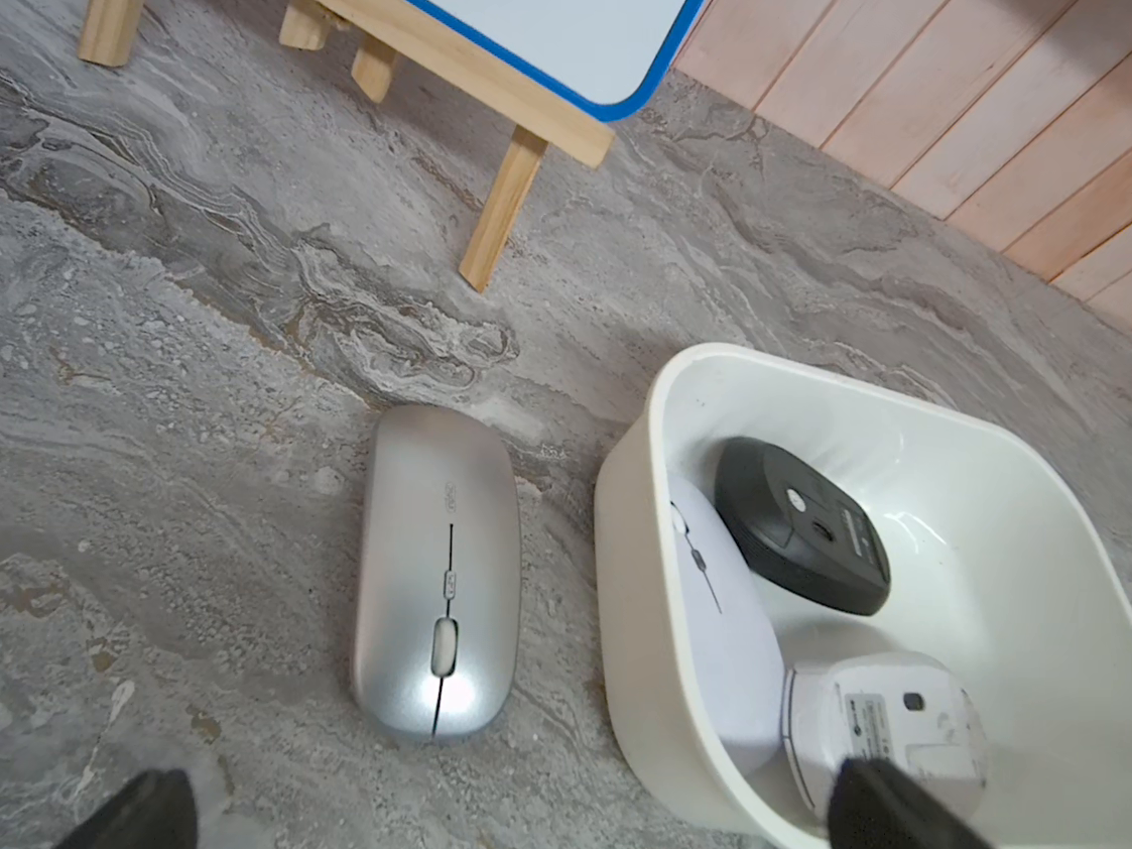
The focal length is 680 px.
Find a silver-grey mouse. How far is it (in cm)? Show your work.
Location: (439, 593)
Edge pixels: (360, 568), (520, 579)
Size in the image = sqrt((520 - 360)^2 + (579 - 568)^2) = 160 px
Actual size ≈ 5.3 cm
Distance from the camera = focal length * actual size / size in the image = 680 * 5.3 / 160 = 22.5 cm
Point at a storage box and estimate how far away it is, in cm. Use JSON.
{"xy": [1010, 601], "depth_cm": 32.5}
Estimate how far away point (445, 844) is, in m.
0.206
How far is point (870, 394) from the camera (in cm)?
29.1
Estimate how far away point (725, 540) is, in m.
0.274
